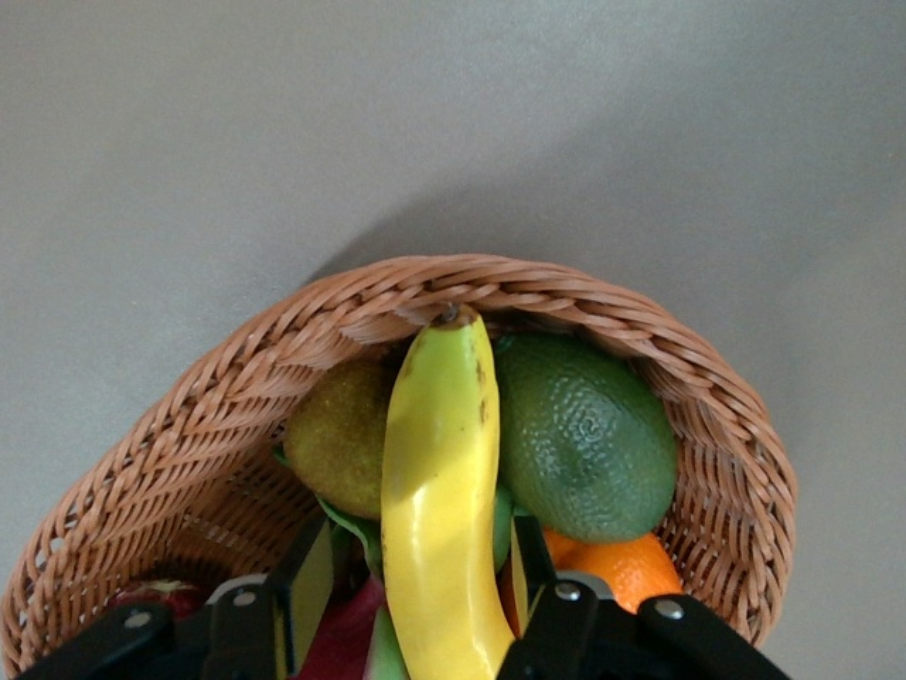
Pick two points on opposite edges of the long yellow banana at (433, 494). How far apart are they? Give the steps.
True size: about 3.3 cm
Edge pixels: (381, 497), (496, 491)
Size in the image = sqrt((496 - 381)^2 + (497 - 491)^2) = 115 px
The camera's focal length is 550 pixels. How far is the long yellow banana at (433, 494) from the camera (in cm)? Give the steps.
Distance from the camera = focal length * true size / size in the image = 550 * 3.3 / 115 = 15.8 cm
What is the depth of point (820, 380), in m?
0.247
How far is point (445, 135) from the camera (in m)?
0.218
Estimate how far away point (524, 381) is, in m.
0.182
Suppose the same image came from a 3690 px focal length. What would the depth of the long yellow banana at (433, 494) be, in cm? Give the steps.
Distance from the camera = focal length * true size / size in the image = 3690 * 3.3 / 115 = 105.9 cm
